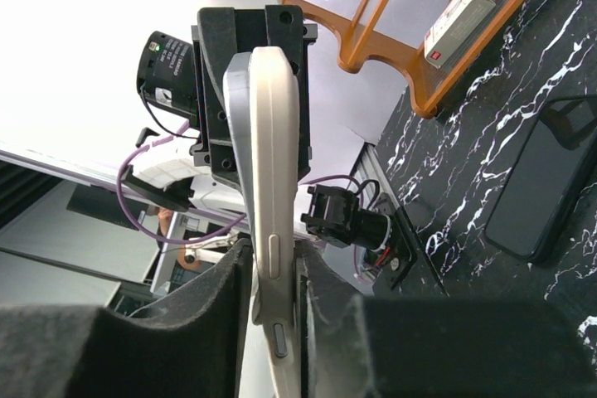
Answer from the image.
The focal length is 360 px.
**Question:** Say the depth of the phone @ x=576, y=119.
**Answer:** The estimated depth of the phone @ x=576, y=119 from the camera is 30 cm.

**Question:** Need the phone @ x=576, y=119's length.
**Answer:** The physical length of the phone @ x=576, y=119 comes to roughly 15 cm.

